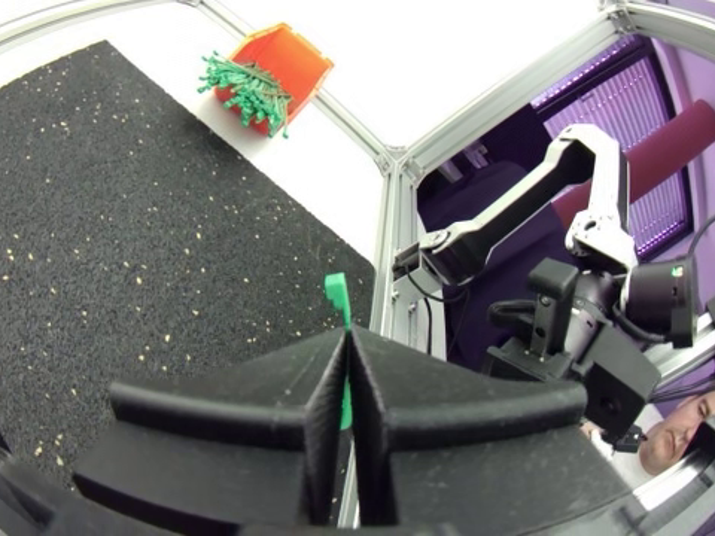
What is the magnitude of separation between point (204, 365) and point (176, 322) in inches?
1.87

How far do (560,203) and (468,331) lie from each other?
1627mm

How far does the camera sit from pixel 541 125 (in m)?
1.605

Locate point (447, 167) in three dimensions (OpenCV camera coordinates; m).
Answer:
(0.372, -0.407, 1.305)

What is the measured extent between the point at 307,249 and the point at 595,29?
0.799m

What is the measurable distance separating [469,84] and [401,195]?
0.323 m

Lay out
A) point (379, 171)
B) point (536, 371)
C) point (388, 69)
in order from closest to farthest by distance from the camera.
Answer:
point (536, 371)
point (388, 69)
point (379, 171)

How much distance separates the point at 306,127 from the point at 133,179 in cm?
42.2

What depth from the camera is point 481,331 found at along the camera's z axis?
43.21 inches

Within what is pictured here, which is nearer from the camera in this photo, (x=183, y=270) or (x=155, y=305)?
(x=155, y=305)

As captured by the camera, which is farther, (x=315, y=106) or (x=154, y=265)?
(x=315, y=106)

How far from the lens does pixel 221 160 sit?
0.411 metres

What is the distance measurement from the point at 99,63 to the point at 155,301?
35.1 centimetres

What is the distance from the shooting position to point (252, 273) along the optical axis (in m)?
0.372

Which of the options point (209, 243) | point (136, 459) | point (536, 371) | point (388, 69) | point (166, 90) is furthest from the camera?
point (388, 69)

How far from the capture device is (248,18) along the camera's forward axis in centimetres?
60.6

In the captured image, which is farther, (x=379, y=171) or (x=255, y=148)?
(x=379, y=171)

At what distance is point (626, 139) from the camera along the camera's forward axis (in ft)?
7.094

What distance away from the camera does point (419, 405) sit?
0.042 meters

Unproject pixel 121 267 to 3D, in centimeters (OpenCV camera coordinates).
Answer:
(-21.5, 0.3, 25.4)

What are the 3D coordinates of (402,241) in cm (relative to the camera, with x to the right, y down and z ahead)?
(8.6, -4.9, 63.5)

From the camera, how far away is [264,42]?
494mm

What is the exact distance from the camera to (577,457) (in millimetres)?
33
